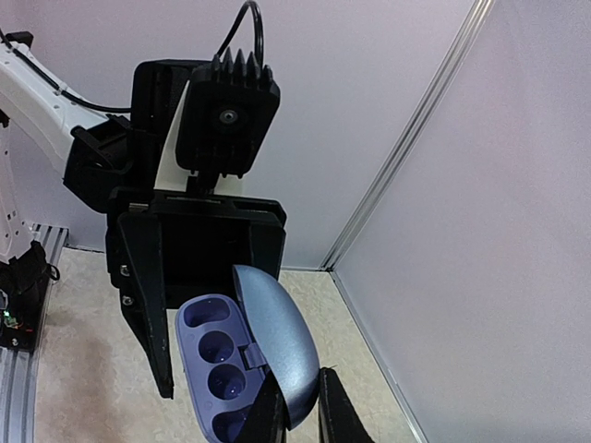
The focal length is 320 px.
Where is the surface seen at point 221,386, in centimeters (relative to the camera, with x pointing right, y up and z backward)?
(-2.7, -5.9, -9.9)

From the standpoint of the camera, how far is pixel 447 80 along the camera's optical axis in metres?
0.645

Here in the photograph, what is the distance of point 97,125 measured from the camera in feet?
0.745

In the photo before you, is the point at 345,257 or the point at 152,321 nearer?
the point at 152,321

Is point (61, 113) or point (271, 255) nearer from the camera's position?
point (271, 255)

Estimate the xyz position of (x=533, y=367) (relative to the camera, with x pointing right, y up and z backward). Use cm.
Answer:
(41.9, -26.2, -40.6)

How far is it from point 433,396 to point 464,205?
0.423 meters

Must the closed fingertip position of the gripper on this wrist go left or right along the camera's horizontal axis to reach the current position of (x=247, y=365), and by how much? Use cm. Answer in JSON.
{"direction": "left", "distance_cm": 1.8}

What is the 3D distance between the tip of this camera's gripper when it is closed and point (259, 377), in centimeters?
1.4

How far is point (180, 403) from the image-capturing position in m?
0.432

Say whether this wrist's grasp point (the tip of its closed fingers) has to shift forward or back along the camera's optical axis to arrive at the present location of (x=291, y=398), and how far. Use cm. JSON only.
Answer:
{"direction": "back", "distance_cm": 1.7}

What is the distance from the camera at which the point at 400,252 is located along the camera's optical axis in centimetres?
73.5

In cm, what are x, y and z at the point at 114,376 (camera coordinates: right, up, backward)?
(-29.8, -25.5, -41.3)

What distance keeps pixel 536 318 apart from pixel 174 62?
24.64 inches

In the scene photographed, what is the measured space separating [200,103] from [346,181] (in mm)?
690

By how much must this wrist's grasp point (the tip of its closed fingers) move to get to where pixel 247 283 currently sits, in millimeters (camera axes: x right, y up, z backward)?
(-17, 32, -9)

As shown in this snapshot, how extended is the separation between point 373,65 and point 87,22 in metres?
0.561

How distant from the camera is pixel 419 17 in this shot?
55.3cm

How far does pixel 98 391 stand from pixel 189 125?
48.6cm

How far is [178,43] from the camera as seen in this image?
457mm

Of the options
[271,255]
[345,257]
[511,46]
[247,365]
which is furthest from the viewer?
[345,257]

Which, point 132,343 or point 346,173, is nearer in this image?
point 132,343

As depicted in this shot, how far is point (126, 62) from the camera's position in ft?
1.453

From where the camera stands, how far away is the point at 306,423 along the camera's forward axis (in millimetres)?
493

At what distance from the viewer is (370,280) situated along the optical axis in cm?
81.0

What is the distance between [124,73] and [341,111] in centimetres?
44.4

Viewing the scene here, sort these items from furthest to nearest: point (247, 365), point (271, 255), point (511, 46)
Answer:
point (511, 46) → point (271, 255) → point (247, 365)
